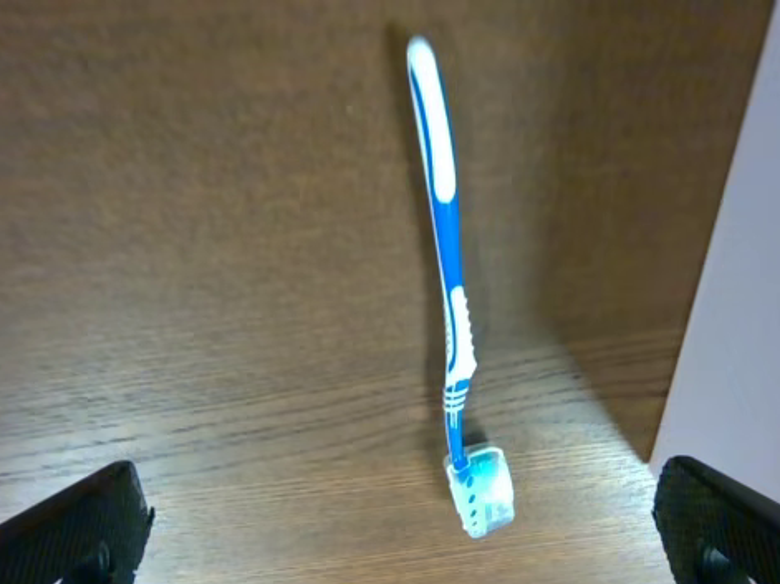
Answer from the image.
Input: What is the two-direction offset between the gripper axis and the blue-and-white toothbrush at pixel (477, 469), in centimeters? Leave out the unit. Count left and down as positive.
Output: (-2.9, 8.4)
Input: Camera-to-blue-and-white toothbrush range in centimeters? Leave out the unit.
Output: 21.5
